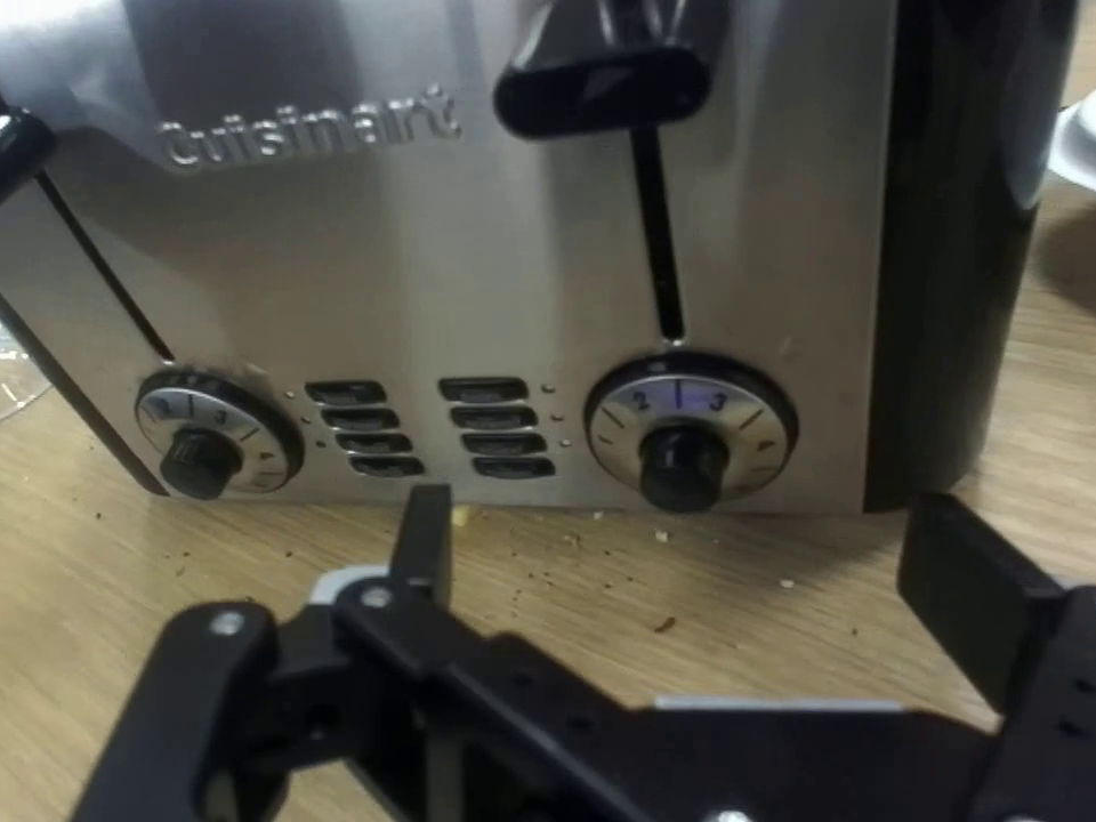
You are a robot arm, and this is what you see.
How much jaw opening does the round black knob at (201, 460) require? 0.019 meters
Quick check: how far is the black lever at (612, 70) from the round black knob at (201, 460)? 0.168 meters
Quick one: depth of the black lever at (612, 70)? 0.121 meters
